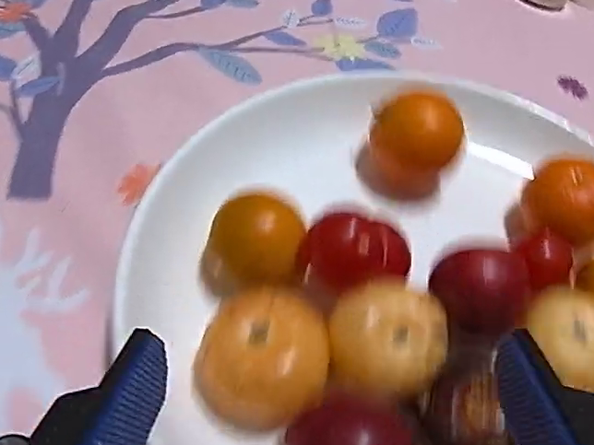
1. If the red tomato @ (356, 249) had to go to where the orange @ (416, 131) is, what would the move be in the camera's left/right, up/down and forward/back directions?
Right by 3.0 cm; up by 4.7 cm; forward by 5.8 cm.
2. is the red tomato @ (356, 249) less than 5 cm across
(yes/no)
Yes.
